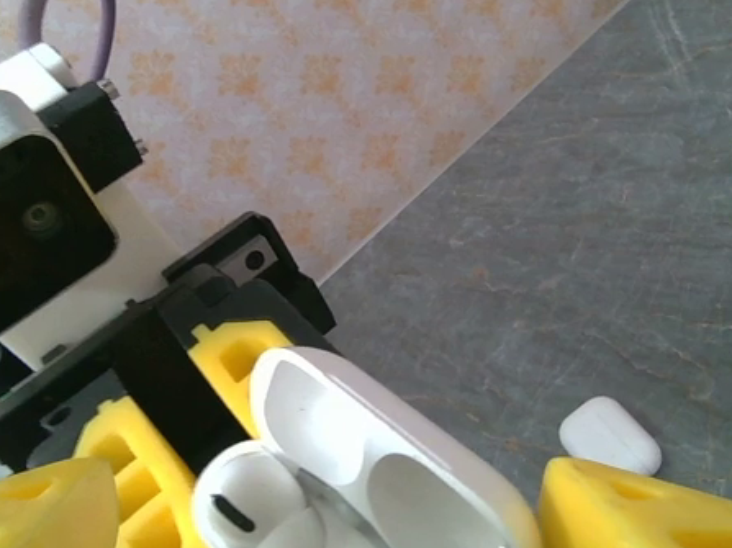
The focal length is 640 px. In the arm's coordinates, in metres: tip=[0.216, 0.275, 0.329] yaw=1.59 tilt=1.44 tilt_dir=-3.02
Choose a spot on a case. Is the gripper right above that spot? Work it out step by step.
Case: at (451, 514)
Going straight down, the gripper lands at: (364, 516)
Offset right in the image ≈ 0.014 m
Offset up in the image ≈ -0.004 m
Image right, in the arm's axes = (cos(yaw), sin(yaw)) = (cos(1.59), sin(1.59)) = (-0.019, 1.000)
Image up, in the arm's axes = (-sin(yaw), cos(yaw)) = (-1.000, -0.019)
Move = offset right * image right + offset up * image up = 0.014 * (-0.019, 1.000) + (-0.004) * (-1.000, -0.019) = (0.004, 0.014) m
Target = tip + move = (0.216, 0.275) + (0.004, 0.014) = (0.220, 0.289) m
Length of the move = sqrt(0.004^2 + 0.014^2) = 0.015 m
Lined up (within 0.02 m)? 0.015 < 0.02, so yes
